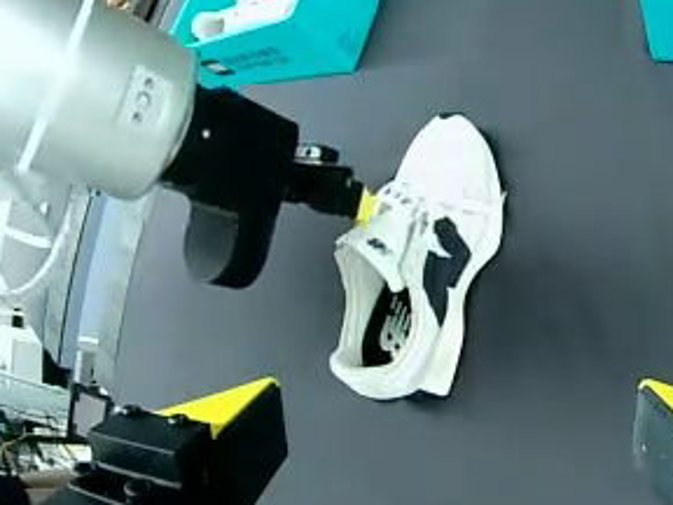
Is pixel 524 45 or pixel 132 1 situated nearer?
pixel 524 45

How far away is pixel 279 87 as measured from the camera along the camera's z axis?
76.2 centimetres

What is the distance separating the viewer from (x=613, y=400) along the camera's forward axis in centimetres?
36.2

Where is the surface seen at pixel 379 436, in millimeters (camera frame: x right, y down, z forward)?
(39, 200, 510)

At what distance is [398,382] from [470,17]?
0.440 meters

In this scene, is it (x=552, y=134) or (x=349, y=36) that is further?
(x=349, y=36)

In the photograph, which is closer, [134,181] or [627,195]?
[134,181]

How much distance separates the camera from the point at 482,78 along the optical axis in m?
0.516

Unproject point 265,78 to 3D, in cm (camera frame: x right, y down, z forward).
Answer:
(-12.7, -28.0, 77.1)

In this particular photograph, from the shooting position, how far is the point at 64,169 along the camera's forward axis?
224 mm

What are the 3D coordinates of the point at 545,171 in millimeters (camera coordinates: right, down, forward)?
(204, -79, 445)

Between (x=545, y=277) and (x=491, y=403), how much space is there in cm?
13.2

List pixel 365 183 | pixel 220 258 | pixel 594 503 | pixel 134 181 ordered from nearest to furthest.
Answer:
pixel 134 181, pixel 220 258, pixel 594 503, pixel 365 183

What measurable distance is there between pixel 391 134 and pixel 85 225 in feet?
3.427

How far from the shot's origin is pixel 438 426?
0.468 metres

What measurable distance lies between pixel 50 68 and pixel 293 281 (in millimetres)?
472

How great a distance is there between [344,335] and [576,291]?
0.217 m

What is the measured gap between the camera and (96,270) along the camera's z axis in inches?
49.49

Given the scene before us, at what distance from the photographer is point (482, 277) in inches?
18.45

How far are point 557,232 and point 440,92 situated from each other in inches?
9.06

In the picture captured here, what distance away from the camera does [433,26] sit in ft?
1.913

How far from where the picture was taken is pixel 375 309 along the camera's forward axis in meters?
0.477

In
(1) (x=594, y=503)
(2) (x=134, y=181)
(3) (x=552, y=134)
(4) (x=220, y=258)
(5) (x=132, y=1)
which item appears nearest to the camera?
(2) (x=134, y=181)
